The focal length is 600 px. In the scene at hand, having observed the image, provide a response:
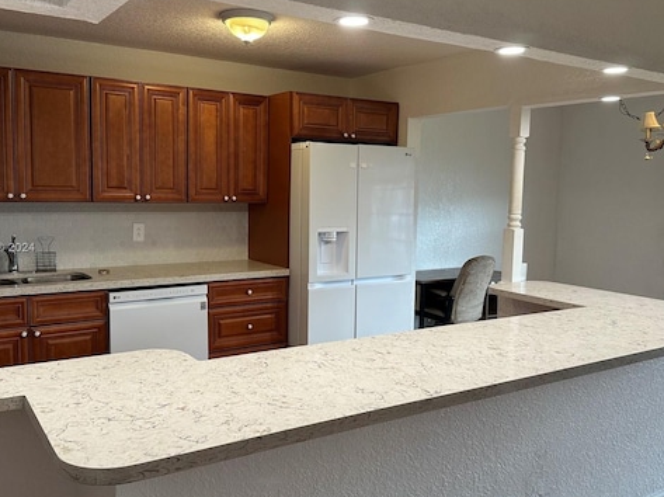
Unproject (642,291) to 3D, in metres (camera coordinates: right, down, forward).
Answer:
(3.09, 0.43, 6.11)

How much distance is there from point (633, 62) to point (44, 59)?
3.31 m

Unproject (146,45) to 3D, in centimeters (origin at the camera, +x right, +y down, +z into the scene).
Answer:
(-123, -135, 392)

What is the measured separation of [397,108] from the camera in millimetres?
4661

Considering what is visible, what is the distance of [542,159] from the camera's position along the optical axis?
21.9 feet

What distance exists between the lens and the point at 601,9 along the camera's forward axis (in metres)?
2.25

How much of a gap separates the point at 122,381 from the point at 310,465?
56cm

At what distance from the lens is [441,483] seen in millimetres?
1917

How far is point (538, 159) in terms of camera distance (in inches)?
261

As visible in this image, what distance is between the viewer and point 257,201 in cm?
437

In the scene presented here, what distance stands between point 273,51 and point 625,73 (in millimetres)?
2298

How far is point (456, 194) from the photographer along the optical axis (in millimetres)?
5942

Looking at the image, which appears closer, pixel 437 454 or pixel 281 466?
pixel 281 466

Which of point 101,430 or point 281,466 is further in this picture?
point 281,466

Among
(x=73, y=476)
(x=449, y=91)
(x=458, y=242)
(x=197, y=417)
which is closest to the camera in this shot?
(x=73, y=476)

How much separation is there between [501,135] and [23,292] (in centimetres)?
476

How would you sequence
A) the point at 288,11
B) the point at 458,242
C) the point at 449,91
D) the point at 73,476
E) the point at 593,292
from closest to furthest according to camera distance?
the point at 73,476, the point at 288,11, the point at 593,292, the point at 449,91, the point at 458,242

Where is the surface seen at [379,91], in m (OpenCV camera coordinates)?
(0.38, -1.26, 4.84)

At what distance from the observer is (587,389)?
2317mm

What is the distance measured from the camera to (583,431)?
2.33 meters

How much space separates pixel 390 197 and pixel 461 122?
197cm

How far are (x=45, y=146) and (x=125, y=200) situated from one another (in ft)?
1.87

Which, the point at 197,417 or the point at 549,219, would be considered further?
the point at 549,219
